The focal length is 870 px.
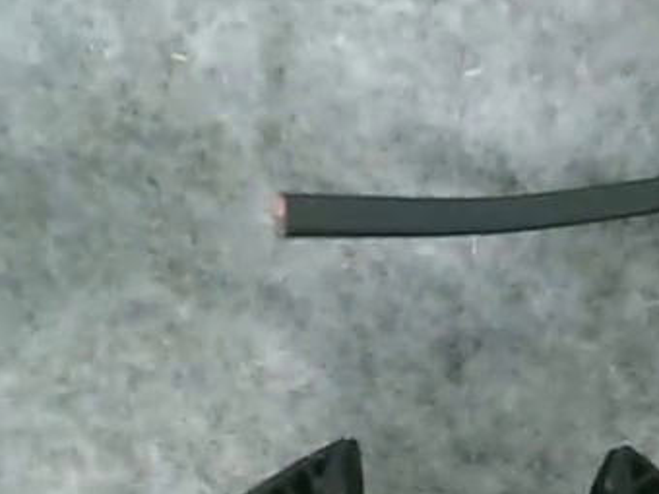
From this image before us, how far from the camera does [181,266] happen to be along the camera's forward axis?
0.449 ft

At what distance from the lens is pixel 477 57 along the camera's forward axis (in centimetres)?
13.8

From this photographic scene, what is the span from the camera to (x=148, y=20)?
14.0 centimetres

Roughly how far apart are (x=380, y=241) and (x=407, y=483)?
0.125 feet

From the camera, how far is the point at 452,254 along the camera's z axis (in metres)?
0.135

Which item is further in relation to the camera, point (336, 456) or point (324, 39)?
point (324, 39)

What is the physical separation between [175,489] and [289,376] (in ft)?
0.079

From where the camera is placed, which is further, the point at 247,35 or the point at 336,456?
the point at 247,35

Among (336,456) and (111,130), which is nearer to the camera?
(336,456)

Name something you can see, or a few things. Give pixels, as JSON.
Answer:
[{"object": "black cord", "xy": [287, 217]}]

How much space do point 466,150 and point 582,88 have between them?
0.021m

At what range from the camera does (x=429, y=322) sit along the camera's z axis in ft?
0.443

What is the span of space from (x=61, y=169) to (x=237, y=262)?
2.9cm

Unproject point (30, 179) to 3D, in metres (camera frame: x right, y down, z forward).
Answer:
(-0.044, -0.010, 0.138)

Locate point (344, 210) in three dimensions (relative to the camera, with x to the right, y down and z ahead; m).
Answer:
(0.002, -0.004, 0.108)

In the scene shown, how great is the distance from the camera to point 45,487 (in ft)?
0.442

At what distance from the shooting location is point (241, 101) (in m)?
0.138

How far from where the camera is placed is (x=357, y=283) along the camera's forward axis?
13.6cm
